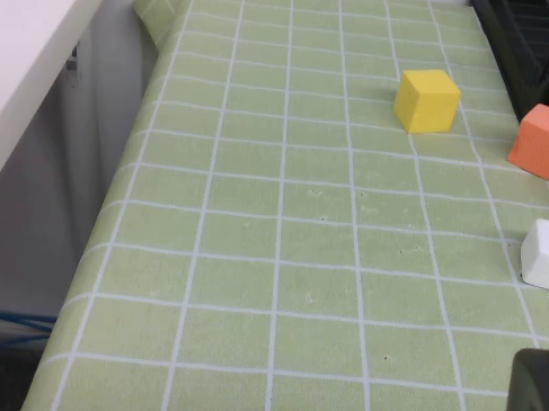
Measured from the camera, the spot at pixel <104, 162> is 95.6 cm away.
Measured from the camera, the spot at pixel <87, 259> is 40.6 cm away.
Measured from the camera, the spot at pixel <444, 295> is 40.6 cm away.
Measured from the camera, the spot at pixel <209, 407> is 33.0 cm away.
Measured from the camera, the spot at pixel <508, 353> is 37.4 cm away.
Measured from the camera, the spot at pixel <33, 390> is 33.3 cm away.
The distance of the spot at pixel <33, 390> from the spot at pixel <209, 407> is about 8.5 cm.
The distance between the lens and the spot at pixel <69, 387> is 33.2 cm.
